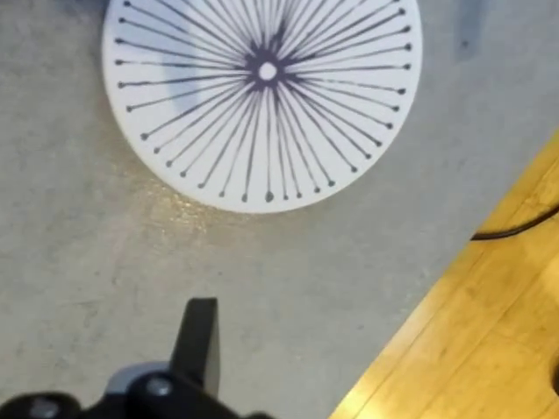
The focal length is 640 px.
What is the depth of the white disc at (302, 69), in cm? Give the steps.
True size ≈ 10.6 cm
Edge pixels: (103, 69), (419, 69)
Apparent size = 419 - 103 = 316 px
Distance = focal length * true size / apparent size = 640 * 10.6 / 316 = 21.5 cm
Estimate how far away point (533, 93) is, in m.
0.235
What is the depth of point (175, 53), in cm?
20.7
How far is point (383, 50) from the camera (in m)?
0.216
